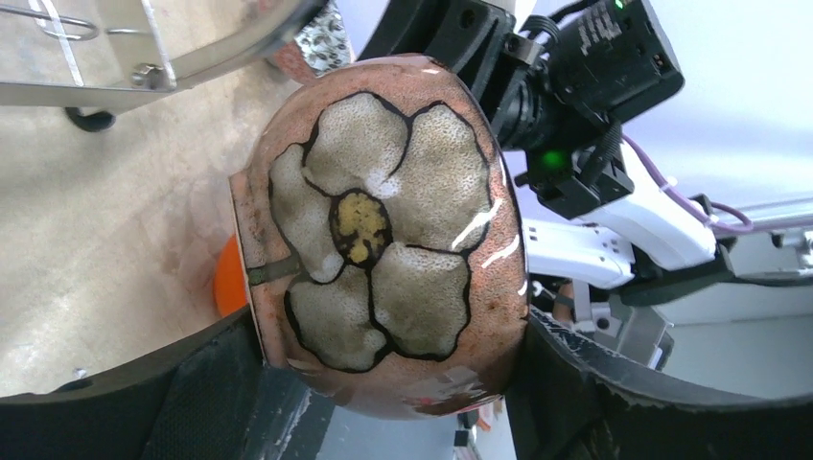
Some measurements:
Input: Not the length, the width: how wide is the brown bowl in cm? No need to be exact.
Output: 7 centimeters
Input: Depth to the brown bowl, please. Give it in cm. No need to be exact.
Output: 9 centimeters
